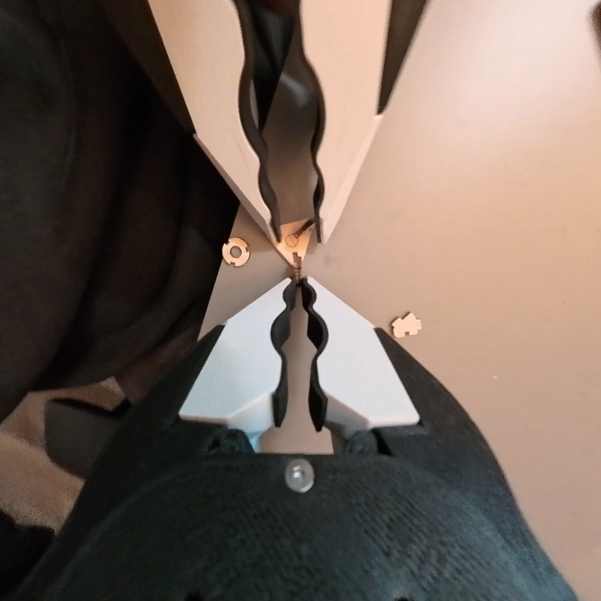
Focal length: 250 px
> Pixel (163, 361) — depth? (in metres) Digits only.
0.256
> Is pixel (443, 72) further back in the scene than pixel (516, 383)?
Nope
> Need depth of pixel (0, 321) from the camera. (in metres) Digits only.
0.126
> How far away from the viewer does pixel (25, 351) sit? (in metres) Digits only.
0.137
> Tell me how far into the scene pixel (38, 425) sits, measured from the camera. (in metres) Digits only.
1.198
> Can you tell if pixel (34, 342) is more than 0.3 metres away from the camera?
Nope
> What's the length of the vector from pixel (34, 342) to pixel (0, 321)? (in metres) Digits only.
0.018
